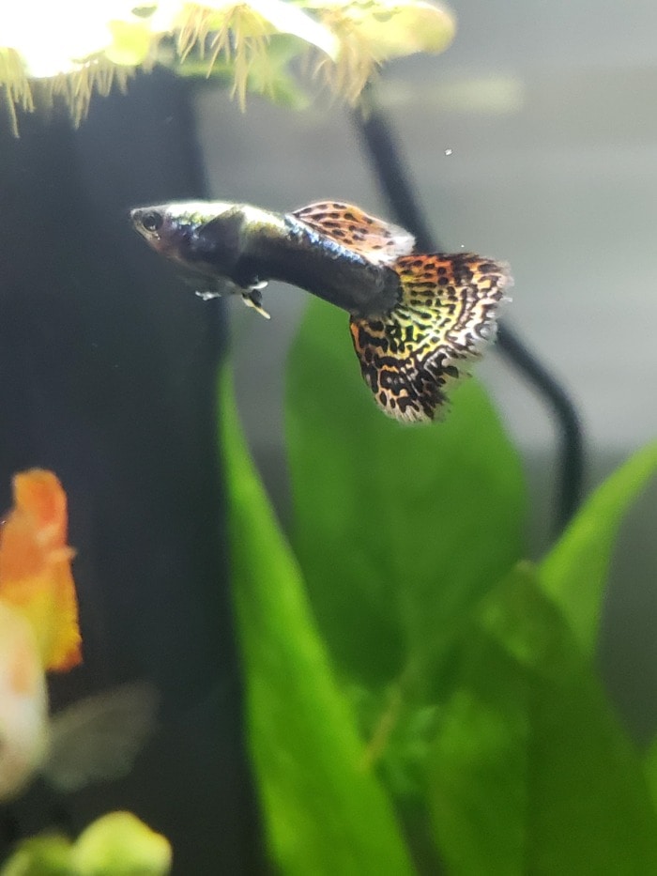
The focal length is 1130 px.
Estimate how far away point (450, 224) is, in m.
0.15
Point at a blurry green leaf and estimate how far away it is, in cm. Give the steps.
Pixel: (393, 506)
Endpoints: (334, 309), (433, 653)
Apparent span = sqrt((433 - 334)^2 + (653 - 309)^2) = 358 px
Actual span: about 5.0 cm
Distance = focal length * actual span / apparent span = 1130 * 5.0 / 358 = 15.8 cm
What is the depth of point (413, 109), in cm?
14.8
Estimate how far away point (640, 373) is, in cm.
15.8
